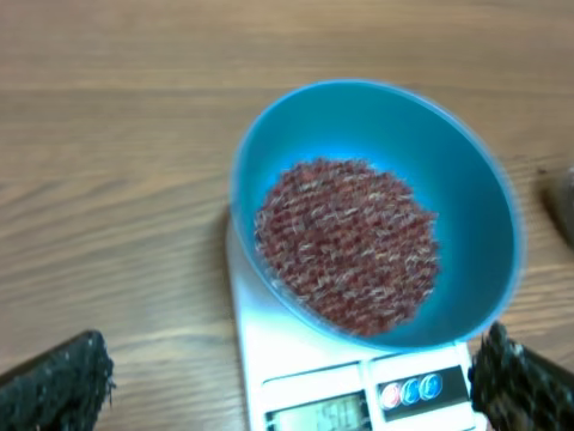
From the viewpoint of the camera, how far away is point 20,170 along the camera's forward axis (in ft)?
0.95

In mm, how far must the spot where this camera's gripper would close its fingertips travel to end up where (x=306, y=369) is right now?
160

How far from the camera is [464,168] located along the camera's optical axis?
0.817 feet

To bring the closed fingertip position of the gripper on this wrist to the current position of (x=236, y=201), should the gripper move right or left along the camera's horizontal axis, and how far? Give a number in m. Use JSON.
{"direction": "left", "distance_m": 0.028}

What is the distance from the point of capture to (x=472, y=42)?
0.47m

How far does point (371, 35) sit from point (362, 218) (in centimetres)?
28.1

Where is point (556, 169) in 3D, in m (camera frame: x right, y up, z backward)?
(0.285, 0.049, -0.397)

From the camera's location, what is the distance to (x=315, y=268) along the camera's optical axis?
0.773 ft

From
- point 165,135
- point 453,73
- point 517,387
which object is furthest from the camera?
point 453,73

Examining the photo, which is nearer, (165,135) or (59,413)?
(59,413)

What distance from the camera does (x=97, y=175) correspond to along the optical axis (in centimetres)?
29.9

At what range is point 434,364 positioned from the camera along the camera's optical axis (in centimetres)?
25.9

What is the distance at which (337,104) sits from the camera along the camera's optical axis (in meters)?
0.25

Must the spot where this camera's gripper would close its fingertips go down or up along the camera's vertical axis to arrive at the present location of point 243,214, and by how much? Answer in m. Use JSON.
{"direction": "up", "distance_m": 0.034}

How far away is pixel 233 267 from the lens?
0.872 feet

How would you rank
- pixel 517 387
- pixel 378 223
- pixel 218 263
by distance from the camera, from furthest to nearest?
1. pixel 218 263
2. pixel 378 223
3. pixel 517 387

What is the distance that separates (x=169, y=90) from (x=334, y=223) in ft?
0.67

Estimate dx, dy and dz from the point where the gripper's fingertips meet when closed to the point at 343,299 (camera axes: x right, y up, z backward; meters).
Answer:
(0.032, -0.017, -0.137)

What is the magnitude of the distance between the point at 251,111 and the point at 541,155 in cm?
30.8

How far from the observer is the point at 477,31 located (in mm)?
484

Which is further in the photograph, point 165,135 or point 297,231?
point 165,135

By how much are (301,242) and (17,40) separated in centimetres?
31.4

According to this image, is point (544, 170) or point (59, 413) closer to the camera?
point (59, 413)

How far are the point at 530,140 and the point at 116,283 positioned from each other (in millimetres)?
425

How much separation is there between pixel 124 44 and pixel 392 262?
31.1cm

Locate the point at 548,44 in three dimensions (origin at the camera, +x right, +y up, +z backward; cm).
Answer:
(34.9, 22.8, -50.3)

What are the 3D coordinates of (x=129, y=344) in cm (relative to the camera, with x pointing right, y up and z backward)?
(-10.0, -8.2, -25.0)
